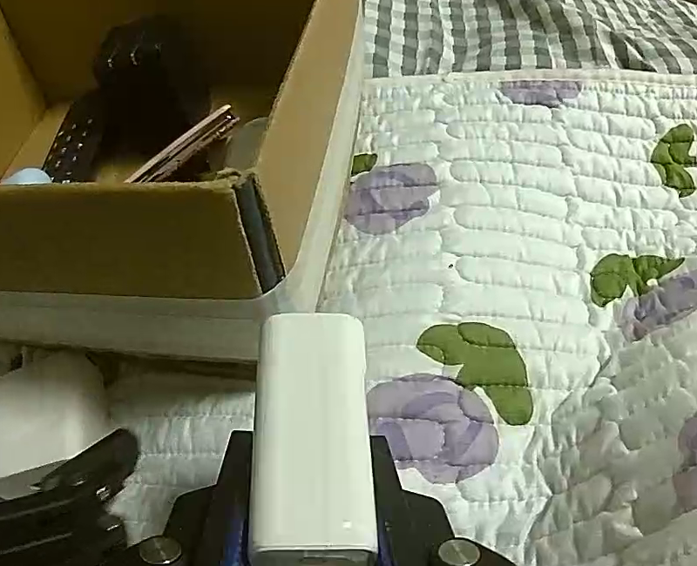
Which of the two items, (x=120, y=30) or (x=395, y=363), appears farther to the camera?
(x=120, y=30)

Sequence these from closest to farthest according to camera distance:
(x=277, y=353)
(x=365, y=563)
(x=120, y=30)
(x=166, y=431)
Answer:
(x=365, y=563) < (x=277, y=353) < (x=166, y=431) < (x=120, y=30)

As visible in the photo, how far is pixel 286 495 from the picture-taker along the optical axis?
0.290 feet

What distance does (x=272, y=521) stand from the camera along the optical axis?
85 millimetres

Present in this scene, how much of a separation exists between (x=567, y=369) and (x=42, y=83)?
13.42 inches

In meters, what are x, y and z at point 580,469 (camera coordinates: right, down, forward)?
(0.075, 0.059, 0.154)

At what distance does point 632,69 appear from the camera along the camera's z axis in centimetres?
27.3

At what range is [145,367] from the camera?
0.673ft

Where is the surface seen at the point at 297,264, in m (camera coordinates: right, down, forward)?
(-0.015, -0.005, 0.154)

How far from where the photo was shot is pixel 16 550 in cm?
10.3

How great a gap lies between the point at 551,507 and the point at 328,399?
9.7 centimetres

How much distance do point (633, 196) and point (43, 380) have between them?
0.280 m

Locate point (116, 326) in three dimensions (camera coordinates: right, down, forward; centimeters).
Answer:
(-7.5, 1.4, 16.2)

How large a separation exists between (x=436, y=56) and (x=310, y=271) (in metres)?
0.202

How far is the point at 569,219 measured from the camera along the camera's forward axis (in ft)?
0.767

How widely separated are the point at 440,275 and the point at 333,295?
4.4 cm

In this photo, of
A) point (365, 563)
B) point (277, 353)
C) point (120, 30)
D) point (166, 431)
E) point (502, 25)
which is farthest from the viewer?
point (502, 25)

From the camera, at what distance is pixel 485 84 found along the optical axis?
0.924 ft

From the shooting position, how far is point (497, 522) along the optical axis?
0.156 metres

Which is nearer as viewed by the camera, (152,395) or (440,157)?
(152,395)

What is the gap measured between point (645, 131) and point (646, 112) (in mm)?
13

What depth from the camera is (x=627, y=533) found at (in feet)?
0.393

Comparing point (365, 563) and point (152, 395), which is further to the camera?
point (152, 395)
